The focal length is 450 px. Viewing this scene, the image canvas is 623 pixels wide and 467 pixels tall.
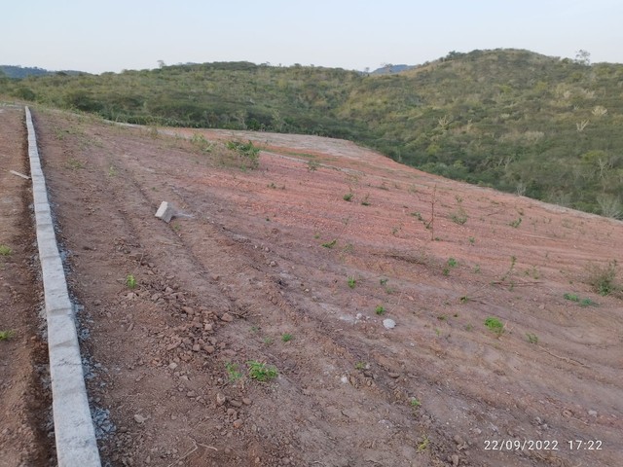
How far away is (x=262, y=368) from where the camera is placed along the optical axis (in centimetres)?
287

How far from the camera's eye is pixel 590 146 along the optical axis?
69.5 ft

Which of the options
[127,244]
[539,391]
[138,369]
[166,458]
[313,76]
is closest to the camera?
[166,458]

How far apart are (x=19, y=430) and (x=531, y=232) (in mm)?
9172

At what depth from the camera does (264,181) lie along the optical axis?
917cm

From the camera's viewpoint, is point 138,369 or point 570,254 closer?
point 138,369

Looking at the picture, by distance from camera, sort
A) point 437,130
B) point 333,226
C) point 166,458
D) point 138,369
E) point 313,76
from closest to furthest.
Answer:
point 166,458
point 138,369
point 333,226
point 437,130
point 313,76

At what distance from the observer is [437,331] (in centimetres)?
397

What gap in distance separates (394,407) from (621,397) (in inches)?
85.8

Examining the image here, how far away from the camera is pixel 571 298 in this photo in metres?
5.55

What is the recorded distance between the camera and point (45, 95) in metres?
22.5

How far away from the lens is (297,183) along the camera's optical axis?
972cm

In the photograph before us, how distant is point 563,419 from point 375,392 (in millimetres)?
1428

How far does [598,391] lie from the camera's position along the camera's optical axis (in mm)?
3684

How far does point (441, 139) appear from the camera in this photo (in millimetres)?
25984

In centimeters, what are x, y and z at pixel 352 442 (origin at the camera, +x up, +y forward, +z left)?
(-118, 252, -23)

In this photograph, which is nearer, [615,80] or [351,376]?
[351,376]

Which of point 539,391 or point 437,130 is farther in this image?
point 437,130

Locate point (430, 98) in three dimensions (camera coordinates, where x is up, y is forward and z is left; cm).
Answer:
(1205, 3994, -1066)

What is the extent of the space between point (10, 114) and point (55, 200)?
9.41 metres

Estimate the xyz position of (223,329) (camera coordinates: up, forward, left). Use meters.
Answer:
(-0.71, 3.33, 0.66)

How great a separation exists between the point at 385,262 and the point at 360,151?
1650 centimetres

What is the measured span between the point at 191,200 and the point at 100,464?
482 cm
